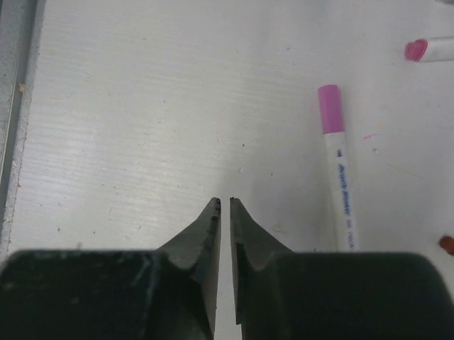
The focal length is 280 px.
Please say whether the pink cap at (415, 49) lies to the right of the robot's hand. yes
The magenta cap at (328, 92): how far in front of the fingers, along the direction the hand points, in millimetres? 72
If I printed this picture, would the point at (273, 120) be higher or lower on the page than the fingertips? higher
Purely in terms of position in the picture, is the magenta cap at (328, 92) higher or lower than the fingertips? higher
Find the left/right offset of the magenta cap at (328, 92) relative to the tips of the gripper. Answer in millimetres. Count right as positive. 67
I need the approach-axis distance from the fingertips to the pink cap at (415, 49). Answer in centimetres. 8.3
